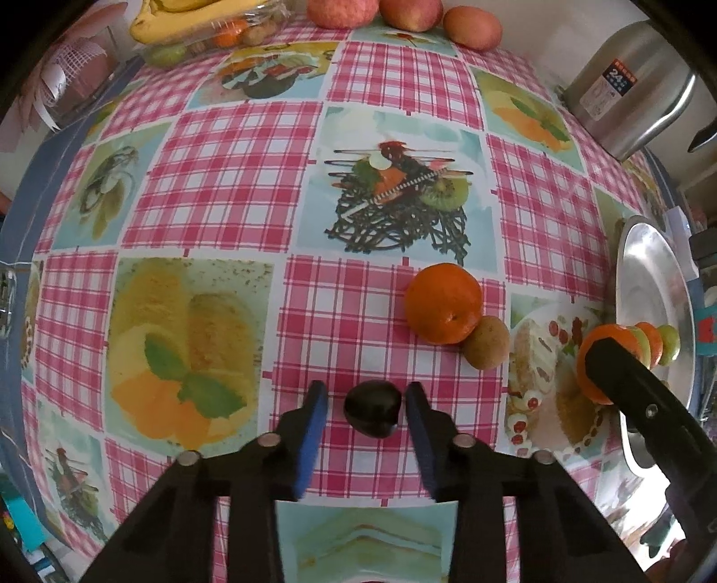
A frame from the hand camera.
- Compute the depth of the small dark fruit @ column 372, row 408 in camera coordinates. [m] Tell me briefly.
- The depth is 0.112 meters.
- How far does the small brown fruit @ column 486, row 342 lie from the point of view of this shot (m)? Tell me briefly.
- I'd estimate 0.119 meters.
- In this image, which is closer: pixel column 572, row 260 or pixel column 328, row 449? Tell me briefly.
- The closer one is pixel column 328, row 449.
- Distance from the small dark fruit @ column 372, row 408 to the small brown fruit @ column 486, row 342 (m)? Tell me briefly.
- About 0.060 meters apart.
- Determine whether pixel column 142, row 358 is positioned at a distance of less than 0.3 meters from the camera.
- Yes.
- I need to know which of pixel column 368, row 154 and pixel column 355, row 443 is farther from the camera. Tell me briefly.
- Pixel column 368, row 154 sits farther back.
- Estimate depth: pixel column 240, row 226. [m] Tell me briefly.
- That's 0.136 meters.
